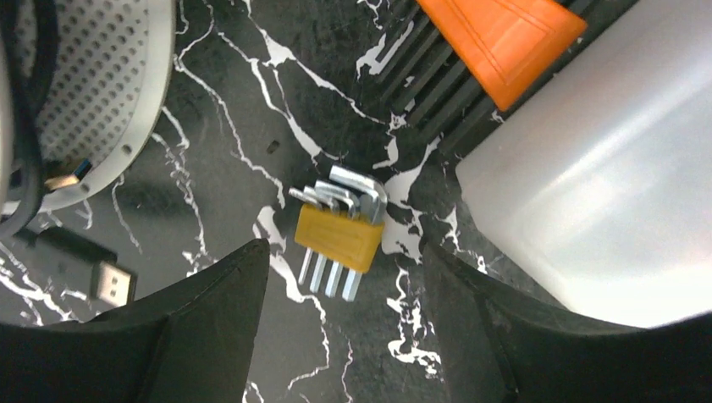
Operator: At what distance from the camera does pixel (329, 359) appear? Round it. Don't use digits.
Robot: Eight inches
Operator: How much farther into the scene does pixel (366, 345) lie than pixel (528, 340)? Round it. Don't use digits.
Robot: Five inches
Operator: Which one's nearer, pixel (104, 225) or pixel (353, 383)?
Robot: Pixel (104, 225)
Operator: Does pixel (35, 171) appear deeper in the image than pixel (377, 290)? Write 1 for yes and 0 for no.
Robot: 0
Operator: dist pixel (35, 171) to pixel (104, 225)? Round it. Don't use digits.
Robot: Two inches
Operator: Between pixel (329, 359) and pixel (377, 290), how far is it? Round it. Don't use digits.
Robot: Two inches
